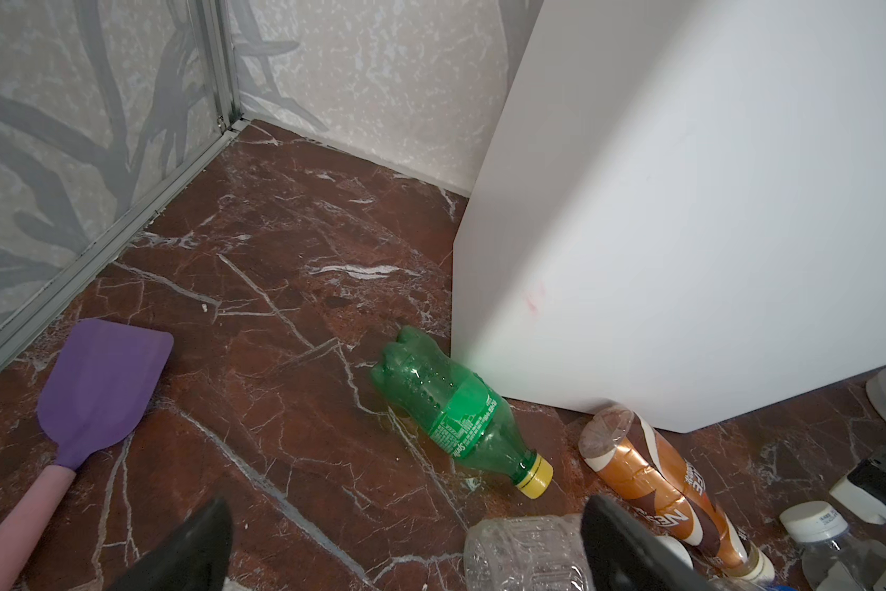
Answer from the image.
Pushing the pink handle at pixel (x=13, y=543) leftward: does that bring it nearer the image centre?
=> no
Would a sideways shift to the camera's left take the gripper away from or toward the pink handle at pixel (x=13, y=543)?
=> toward
